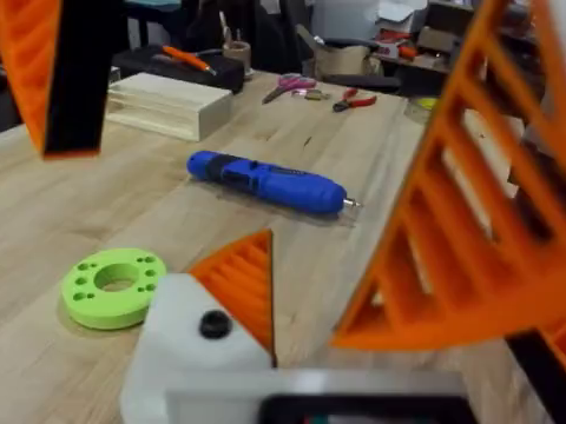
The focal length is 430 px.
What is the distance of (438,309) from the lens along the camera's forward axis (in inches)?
3.74

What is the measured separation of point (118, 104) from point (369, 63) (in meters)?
1.305

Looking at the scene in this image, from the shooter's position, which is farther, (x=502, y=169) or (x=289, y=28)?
(x=289, y=28)

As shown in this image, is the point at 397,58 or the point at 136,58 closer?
the point at 136,58

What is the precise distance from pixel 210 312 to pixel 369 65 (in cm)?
181.5

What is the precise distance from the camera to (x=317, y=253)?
45.5 centimetres

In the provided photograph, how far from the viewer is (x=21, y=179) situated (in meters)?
0.530

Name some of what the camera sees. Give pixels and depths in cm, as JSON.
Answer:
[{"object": "pale wooden block", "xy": [171, 106], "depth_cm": 66.8}, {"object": "screwdriver", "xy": [265, 186], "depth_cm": 51.1}]

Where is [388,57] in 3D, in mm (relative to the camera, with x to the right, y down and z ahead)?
(534, -787, 2210)

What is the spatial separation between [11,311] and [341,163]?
457mm

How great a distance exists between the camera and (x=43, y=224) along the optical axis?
1.500 ft

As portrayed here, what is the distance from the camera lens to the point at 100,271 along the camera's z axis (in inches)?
14.78

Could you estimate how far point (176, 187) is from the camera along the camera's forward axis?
21.46 inches

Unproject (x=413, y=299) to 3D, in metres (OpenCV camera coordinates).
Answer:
(0.030, 0.020, 0.101)

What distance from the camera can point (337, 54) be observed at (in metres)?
1.683

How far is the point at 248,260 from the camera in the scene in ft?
0.483

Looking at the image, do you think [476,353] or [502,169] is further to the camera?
[502,169]

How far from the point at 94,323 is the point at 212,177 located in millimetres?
253
